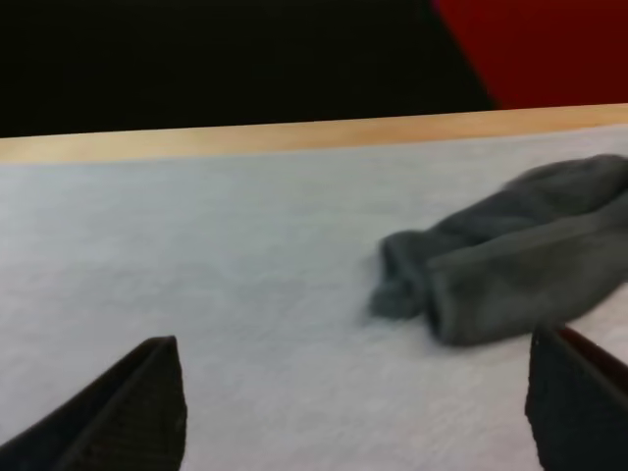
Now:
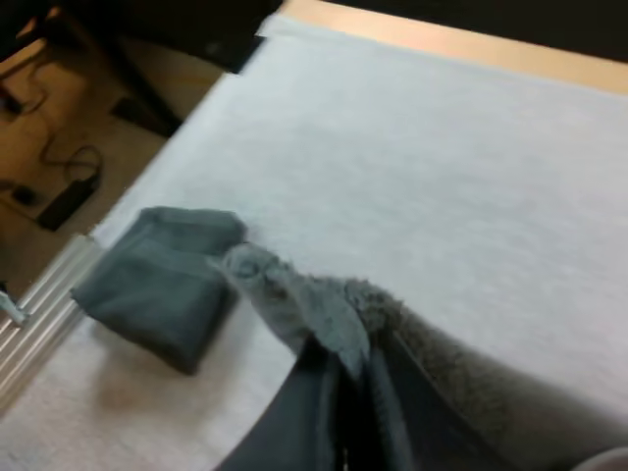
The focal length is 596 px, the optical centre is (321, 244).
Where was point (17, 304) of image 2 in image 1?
out of view
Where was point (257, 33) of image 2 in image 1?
out of view
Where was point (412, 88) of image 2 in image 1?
[66, 188]
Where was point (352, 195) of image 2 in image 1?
[5, 319]
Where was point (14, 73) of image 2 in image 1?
out of view
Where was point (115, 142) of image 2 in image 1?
out of view
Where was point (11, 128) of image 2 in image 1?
out of view
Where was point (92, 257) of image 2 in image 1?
out of view
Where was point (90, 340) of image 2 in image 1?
out of view
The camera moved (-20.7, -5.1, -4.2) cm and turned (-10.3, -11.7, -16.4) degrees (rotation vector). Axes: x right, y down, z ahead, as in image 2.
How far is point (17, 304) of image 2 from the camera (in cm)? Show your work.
In image 1: out of view, so can't triangulate
Depth ≈ 73.2 cm
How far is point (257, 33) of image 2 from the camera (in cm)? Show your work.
In image 1: out of view, so can't triangulate
Depth ≈ 86.1 cm
